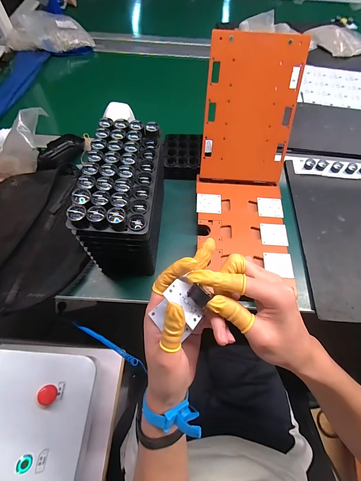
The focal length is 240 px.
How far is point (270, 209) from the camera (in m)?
0.453
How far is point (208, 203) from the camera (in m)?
0.455
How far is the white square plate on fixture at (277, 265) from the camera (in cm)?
40.2
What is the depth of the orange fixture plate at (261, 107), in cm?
42.3
